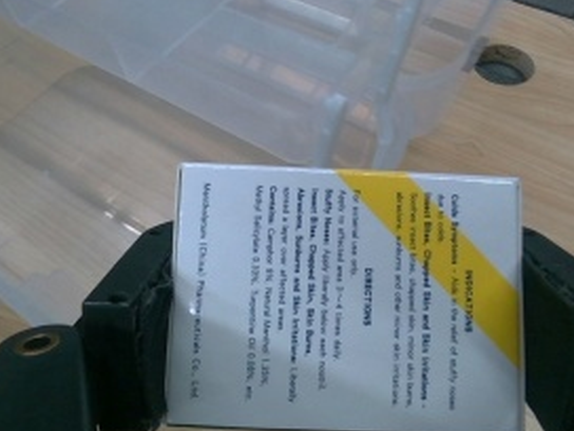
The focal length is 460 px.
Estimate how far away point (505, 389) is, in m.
0.074
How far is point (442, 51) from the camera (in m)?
0.385
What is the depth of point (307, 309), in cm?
7.5
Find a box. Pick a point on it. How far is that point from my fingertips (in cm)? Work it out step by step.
Where the fingertips would meet: pixel (331, 246), depth: about 11.2 cm
Box: pixel (347, 313), depth: about 7.5 cm
Ahead = object depth - fingertip depth = 7.5 - 11.2 = -3.7 cm
Right of the fingertips: about 0.0 cm
Down from the fingertips: about 0.9 cm
Total distance = sqrt(ahead^2 + right^2 + down^2) = sqrt((-3.7)^2 + 0.0^2 + 0.9^2) = 3.8 cm
